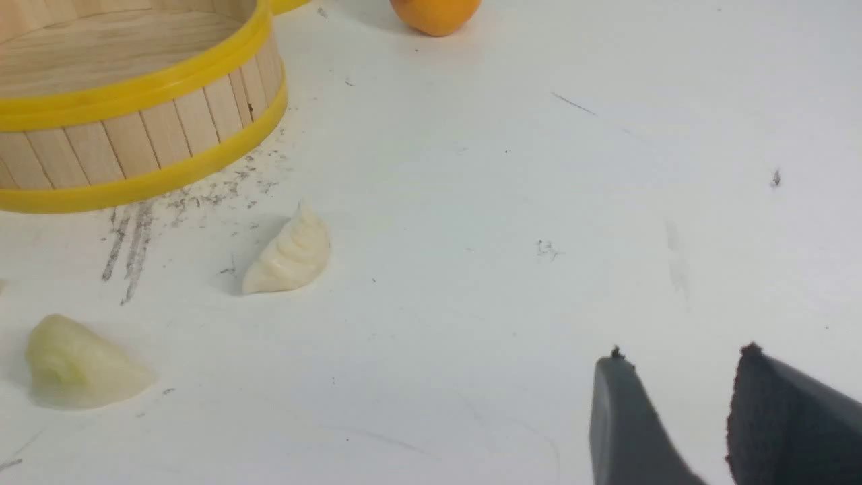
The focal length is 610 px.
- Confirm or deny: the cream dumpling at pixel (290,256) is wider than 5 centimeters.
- no
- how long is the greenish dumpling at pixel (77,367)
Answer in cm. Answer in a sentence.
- Tip to tip, the greenish dumpling at pixel (77,367) measures about 4.6 centimeters.
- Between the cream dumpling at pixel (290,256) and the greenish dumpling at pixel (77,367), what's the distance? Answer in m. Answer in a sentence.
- In the real scene, the cream dumpling at pixel (290,256) and the greenish dumpling at pixel (77,367) are separated by 0.099 meters, point to point.
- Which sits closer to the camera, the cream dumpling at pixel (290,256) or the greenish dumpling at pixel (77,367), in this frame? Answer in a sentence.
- Comparing how far the cream dumpling at pixel (290,256) and the greenish dumpling at pixel (77,367) are from the camera, the nearer is the greenish dumpling.
